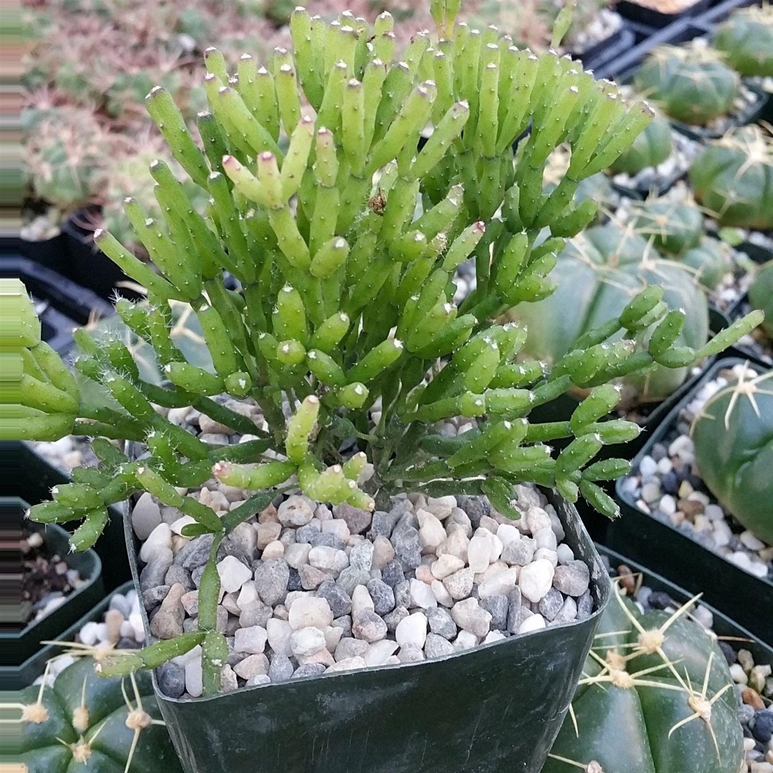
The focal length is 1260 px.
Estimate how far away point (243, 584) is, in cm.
24.5
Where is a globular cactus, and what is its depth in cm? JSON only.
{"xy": [607, 296], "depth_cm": 35.8}
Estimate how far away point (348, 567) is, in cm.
24.6
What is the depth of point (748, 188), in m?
0.475
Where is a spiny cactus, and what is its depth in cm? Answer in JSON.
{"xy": [355, 292], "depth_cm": 22.0}
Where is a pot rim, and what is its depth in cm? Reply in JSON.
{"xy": [568, 524], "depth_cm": 25.6}
